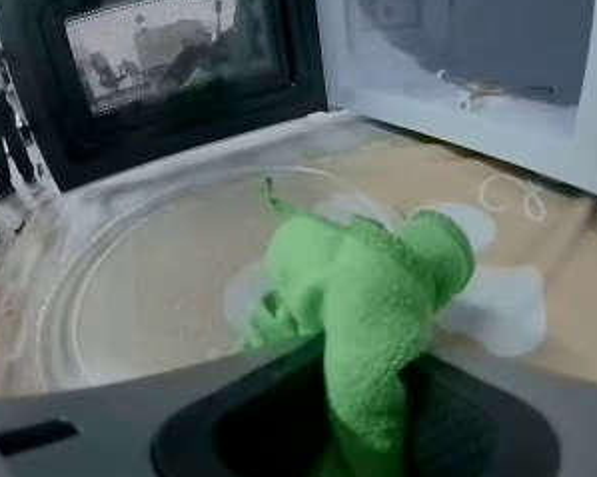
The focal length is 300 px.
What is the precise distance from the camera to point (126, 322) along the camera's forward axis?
0.176 metres

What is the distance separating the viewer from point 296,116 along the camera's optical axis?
37.1 cm

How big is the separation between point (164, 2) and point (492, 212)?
0.376 m

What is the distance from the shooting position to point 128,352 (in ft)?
0.525

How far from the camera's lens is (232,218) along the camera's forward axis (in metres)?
0.240

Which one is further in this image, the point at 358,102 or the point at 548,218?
the point at 358,102

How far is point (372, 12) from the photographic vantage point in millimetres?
345

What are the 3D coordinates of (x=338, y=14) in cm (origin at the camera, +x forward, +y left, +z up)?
(29.9, -3.9, 26.9)

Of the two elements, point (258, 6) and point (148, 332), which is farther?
point (258, 6)

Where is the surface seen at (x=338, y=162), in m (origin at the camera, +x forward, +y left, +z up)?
(0.285, -0.038, 0.074)

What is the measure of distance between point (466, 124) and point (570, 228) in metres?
0.129

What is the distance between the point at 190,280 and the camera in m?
0.195

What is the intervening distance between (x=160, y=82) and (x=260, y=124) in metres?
0.128

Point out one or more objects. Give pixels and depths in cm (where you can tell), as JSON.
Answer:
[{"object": "plate", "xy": [146, 256], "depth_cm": 22.0}, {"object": "cloth", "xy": [356, 308]}]

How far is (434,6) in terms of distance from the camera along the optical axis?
1.203ft

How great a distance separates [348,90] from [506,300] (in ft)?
1.020

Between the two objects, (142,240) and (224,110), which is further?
(224,110)

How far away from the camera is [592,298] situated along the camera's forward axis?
0.118m
